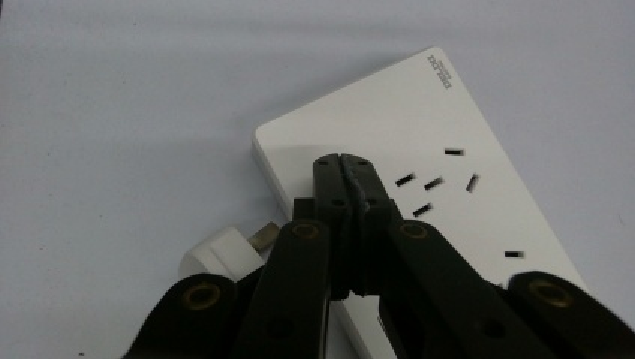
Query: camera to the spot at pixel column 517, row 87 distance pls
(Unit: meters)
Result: Close to 0.162m.
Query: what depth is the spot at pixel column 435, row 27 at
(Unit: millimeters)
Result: About 162mm.
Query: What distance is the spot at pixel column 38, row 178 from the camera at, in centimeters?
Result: That's 12.5cm.
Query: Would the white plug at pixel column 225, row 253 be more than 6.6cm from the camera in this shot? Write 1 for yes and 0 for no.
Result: 1
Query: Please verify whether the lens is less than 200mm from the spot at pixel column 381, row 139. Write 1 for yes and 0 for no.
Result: 1
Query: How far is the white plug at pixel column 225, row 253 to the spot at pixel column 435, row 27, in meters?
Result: Approximately 0.146m.
